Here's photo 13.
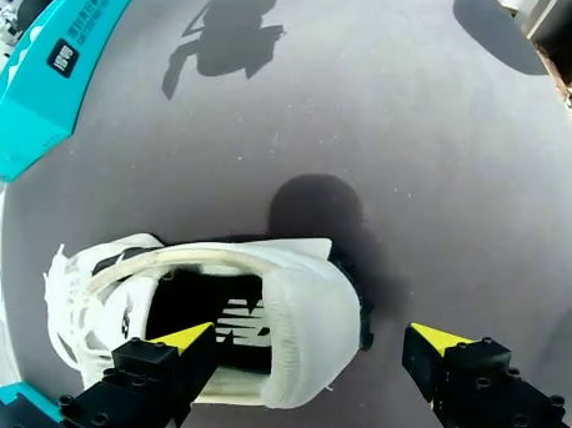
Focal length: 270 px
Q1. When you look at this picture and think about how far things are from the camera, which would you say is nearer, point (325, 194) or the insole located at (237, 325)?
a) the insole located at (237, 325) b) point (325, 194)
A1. a

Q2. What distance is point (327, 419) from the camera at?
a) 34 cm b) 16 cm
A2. b

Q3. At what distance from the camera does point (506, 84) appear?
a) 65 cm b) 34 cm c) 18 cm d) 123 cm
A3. c

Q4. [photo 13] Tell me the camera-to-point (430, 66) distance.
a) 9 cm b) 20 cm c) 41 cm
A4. b

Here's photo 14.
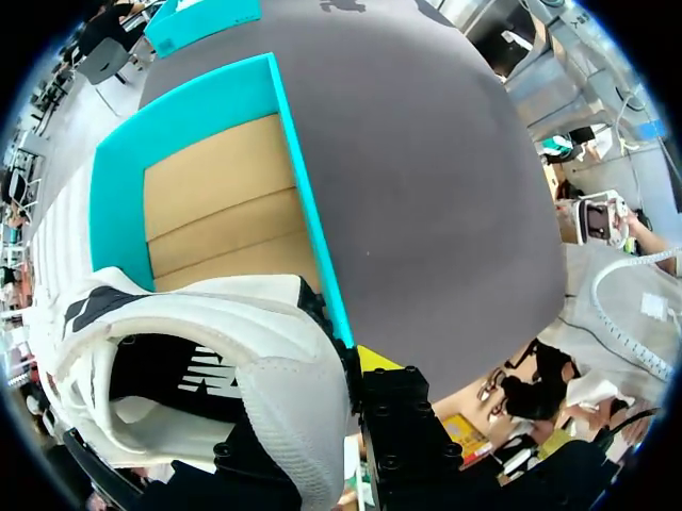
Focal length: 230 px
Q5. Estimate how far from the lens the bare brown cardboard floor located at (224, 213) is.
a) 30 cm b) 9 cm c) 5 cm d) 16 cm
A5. a

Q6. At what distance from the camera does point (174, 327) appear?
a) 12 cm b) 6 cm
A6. b

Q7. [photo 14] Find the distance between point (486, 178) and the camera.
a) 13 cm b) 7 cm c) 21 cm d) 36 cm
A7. d

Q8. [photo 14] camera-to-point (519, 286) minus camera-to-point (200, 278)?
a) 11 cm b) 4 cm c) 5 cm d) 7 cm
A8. d

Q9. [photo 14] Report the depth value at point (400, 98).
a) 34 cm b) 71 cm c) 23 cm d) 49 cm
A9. a

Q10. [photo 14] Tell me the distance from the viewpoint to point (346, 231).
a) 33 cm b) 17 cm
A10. a

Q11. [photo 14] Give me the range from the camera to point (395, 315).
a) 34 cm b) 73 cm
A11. a

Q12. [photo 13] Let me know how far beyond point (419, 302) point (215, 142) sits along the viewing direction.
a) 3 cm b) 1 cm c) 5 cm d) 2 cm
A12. c

